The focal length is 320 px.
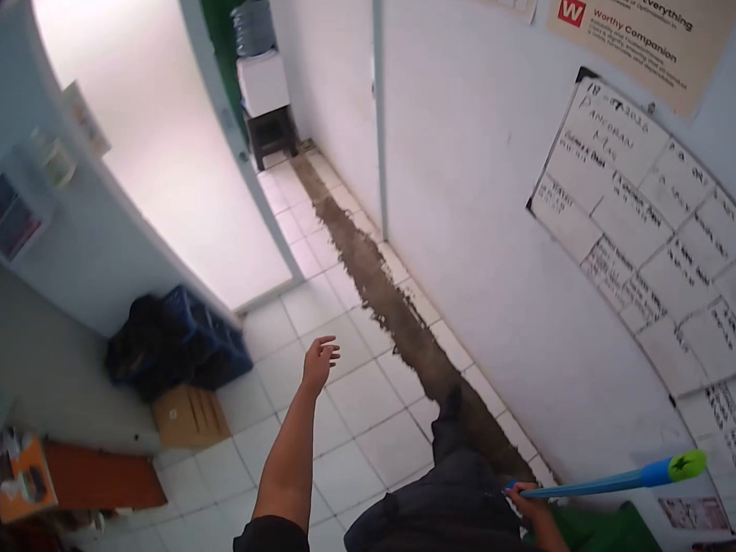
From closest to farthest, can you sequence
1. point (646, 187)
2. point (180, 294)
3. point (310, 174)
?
point (646, 187) → point (180, 294) → point (310, 174)

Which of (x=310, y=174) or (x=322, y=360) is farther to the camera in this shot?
(x=310, y=174)

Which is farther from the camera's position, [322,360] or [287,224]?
[287,224]

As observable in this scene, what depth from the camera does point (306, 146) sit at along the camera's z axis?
8.199 feet

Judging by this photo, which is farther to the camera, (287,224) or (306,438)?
(287,224)

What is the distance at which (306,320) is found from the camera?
5.809ft

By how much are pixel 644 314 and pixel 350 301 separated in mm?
1479

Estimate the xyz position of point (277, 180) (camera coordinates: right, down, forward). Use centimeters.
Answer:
(-72.0, -73.4, 234.1)

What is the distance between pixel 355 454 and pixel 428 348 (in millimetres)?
664

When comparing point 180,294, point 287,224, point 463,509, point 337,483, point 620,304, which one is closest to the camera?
point 463,509

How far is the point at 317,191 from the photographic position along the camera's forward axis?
7.331ft

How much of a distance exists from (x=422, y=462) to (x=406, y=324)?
0.736m

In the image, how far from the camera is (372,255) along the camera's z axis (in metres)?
1.905

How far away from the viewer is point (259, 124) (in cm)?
217.3

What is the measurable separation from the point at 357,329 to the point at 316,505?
953 mm

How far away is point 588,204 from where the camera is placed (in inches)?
20.00

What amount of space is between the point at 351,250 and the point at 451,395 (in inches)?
40.30

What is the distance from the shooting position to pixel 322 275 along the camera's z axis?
186.0 centimetres

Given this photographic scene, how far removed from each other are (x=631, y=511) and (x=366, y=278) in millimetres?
1770

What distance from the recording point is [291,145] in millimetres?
2388

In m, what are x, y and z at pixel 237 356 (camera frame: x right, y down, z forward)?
(-0.663, 0.394, 1.476)

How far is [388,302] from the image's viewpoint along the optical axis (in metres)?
1.758

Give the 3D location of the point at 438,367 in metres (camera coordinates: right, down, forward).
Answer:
(0.352, 0.467, 1.554)
